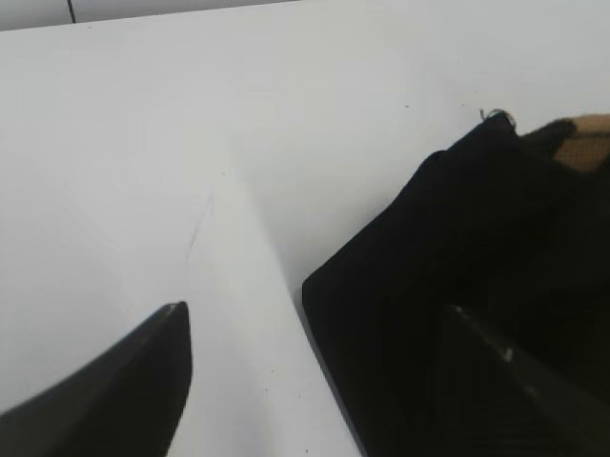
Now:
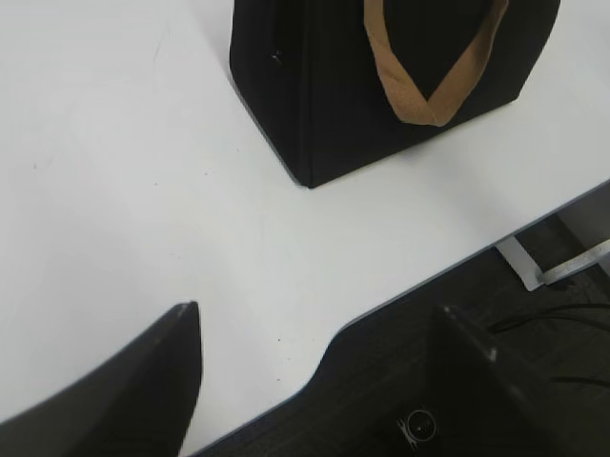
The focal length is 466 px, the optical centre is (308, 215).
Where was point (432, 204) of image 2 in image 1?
out of view
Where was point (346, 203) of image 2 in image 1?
out of view
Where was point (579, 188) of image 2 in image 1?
out of view
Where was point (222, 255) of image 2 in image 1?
out of view
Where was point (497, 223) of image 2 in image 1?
out of view
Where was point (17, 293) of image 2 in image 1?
out of view
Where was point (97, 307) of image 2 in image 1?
out of view
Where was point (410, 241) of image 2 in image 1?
out of view
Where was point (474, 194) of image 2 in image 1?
out of view
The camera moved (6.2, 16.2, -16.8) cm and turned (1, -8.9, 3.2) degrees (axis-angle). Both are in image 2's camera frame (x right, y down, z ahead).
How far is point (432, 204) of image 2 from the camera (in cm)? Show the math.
Match in image 1: out of view, so can't triangulate
Depth by eye ≈ 38.5 cm
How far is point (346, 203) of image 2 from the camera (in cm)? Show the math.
Match in image 1: out of view, so can't triangulate
Depth by eye ≈ 38.0 cm
